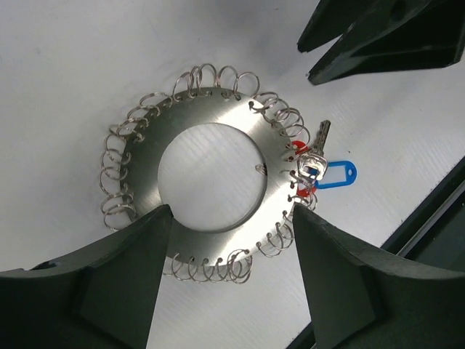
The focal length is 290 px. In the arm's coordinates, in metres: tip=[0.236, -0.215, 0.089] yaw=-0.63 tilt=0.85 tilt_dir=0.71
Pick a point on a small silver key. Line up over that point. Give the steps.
Small silver key: pixel (310, 160)
Going straight down, the gripper lands at: (207, 195)
Offset right in the picture ≈ 0.087 m
Offset up in the picture ≈ 0.028 m
Picture right, in the arm's axes = (cos(yaw), sin(yaw)) = (cos(-0.63), sin(-0.63)) = (0.808, -0.589)
Picture up, in the arm's axes = (-sin(yaw), cos(yaw)) = (0.589, 0.808)
Move = offset right × picture right + offset up × picture up = 0.087 × (0.808, -0.589) + 0.028 × (0.589, 0.808) = (0.087, -0.029) m
Goal = tip + move = (0.236, -0.215) + (0.087, -0.029) = (0.323, -0.244) m
Distance to move = √(0.087² + (-0.029)²) = 0.092 m
Already lined up (within 0.02 m)? 0.092 ≥ 0.02, so no
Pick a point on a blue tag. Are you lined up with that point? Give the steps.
Blue tag: pixel (351, 170)
Going straight down, the gripper lands at: (207, 195)
Offset right in the picture ≈ 0.129 m
Offset up in the picture ≈ 0.018 m
Picture right, in the arm's axes = (cos(yaw), sin(yaw)) = (cos(-0.63), sin(-0.63)) = (0.808, -0.589)
Picture up, in the arm's axes = (-sin(yaw), cos(yaw)) = (0.589, 0.808)
Move = offset right × picture right + offset up × picture up = 0.129 × (0.808, -0.589) + 0.018 × (0.589, 0.808) = (0.115, -0.061) m
Goal = tip + move = (0.236, -0.215) + (0.115, -0.061) = (0.351, -0.276) m
Distance to move = √(0.115² + (-0.061)²) = 0.130 m
Lined up (within 0.02 m)? 0.130 ≥ 0.02, so no
